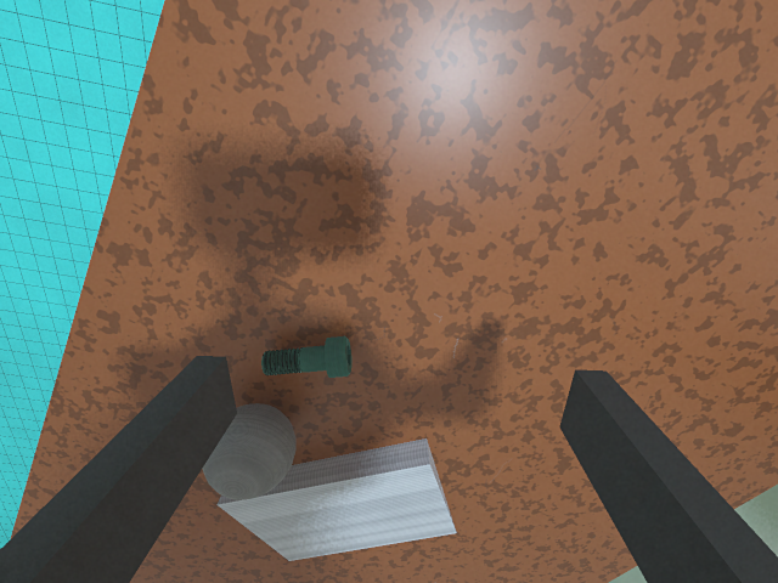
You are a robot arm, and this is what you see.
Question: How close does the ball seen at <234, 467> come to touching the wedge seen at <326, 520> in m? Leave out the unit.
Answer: 0.020

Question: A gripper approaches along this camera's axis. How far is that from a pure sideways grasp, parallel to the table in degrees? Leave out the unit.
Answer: 64

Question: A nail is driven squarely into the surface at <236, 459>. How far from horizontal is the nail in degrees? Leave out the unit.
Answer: 51

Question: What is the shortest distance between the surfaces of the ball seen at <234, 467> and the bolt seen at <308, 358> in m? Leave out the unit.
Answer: 0.019

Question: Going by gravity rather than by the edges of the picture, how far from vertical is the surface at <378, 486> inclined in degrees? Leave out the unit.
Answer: 80

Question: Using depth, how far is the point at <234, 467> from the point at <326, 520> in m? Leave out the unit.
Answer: 0.099

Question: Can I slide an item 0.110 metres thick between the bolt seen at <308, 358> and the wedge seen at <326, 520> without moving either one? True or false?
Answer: false

